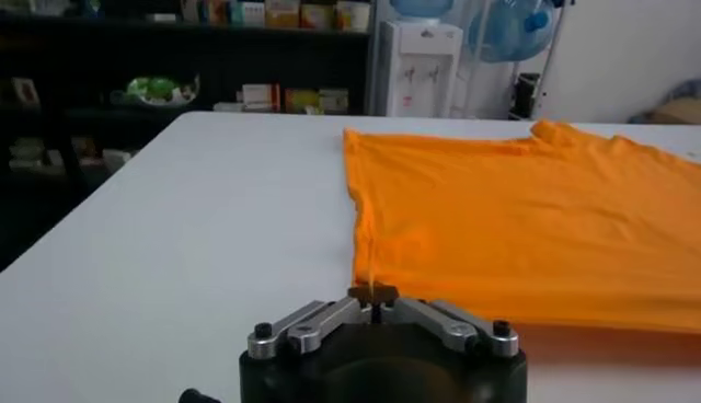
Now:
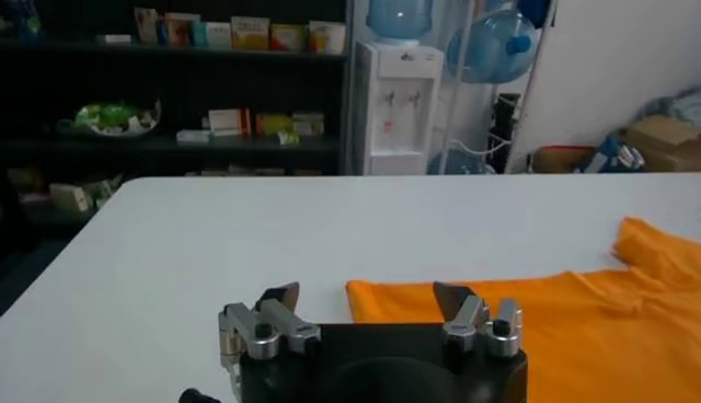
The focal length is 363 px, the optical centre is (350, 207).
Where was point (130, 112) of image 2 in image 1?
[174, 84]
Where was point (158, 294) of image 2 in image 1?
[211, 175]
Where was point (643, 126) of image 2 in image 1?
[671, 109]
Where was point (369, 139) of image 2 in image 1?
[389, 113]
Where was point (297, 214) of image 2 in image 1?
[316, 137]
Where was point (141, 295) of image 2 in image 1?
[199, 175]
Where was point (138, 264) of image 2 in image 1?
[195, 160]
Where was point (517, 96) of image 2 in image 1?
[536, 76]
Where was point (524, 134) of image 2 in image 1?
[542, 113]
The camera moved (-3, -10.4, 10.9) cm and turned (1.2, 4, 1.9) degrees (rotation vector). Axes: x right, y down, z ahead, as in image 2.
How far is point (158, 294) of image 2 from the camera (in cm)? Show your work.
Same point in image 1: (211, 175)
Lens distortion: small
With the camera's turn undone = (211, 175) rotated by (-1.2, -4, -1.9) degrees = (180, 187)
Shift in y = 187 - 294 = -107 px
Pixels from centre = 187 - 207 = -20 px
Depth = (focal length · move down - pixels from centre · move ahead) / shift = (363 · (-10.4) - (-20) · 10.9) / (-107) = (-3775.2 - (-218)) / (-107) = -3557.2 / (-107) = 33.2 cm
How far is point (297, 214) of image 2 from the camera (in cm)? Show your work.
Same point in image 1: (316, 137)
Lens distortion: small
With the camera's turn undone = (316, 137) rotated by (-1.2, -4, -1.9) degrees = (288, 146)
Shift in y = 146 - 214 = -68 px
Pixels from centre = 146 - 207 = -61 px
Depth = (focal length · move down - pixels from centre · move ahead) / shift = (363 · (-10.4) - (-61) · 10.9) / (-68) = (-3775.2 - (-664.9)) / (-68) = -3110.3 / (-68) = 45.7 cm
